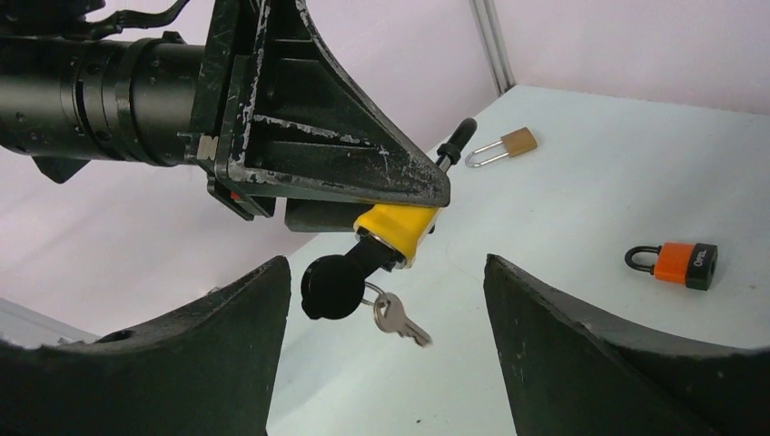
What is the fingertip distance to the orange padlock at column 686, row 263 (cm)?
34.9 cm
